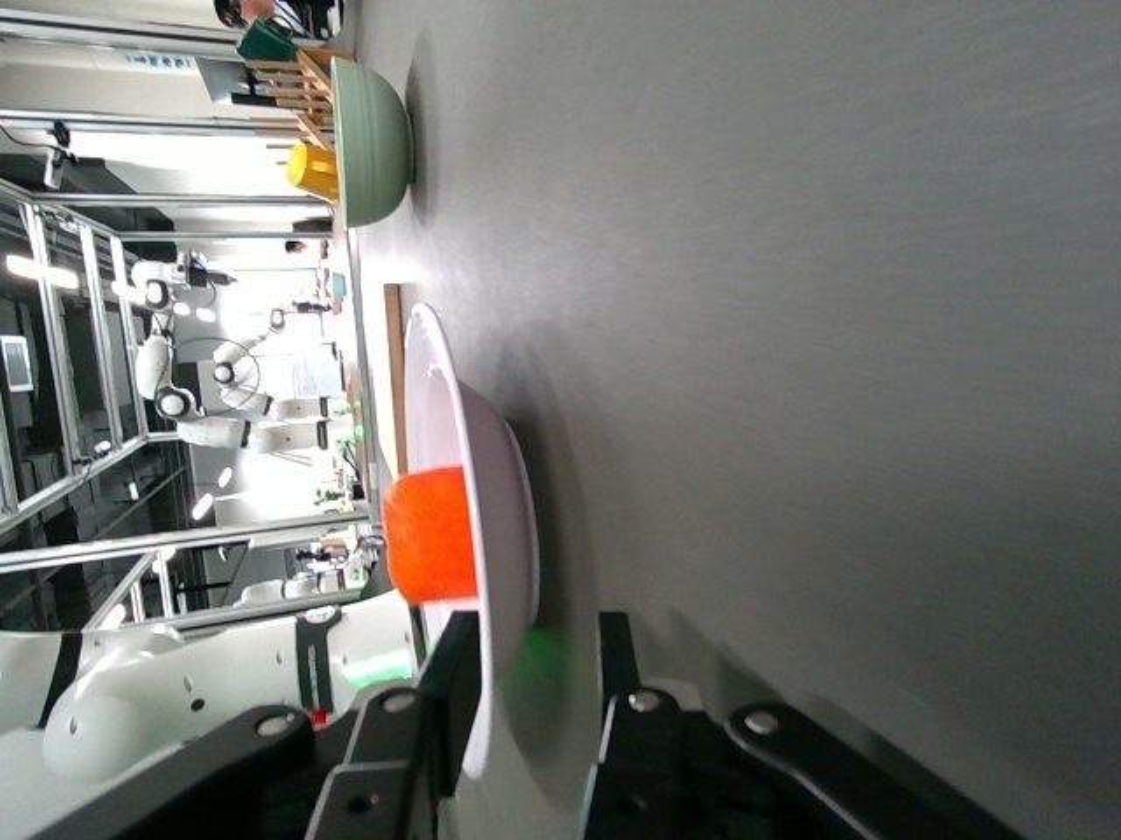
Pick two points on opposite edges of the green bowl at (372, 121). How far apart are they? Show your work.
Actual size ≈ 11.2 cm
Edges: (370, 70), (378, 219)
Size in pixels = √((378 − 370)² + (219 − 70)²) = 149 px
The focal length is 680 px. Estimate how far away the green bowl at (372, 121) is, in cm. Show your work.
Distance = focal length × actual size ÷ size in pixels = 680 × 11.2 ÷ 149 = 51.1 cm
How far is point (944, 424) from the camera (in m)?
0.09
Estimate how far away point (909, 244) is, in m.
0.10
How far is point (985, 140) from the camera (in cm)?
8.3
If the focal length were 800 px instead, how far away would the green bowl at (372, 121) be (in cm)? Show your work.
Distance = focal length × actual size ÷ size in pixels = 800 × 11.2 ÷ 149 = 60.1 cm
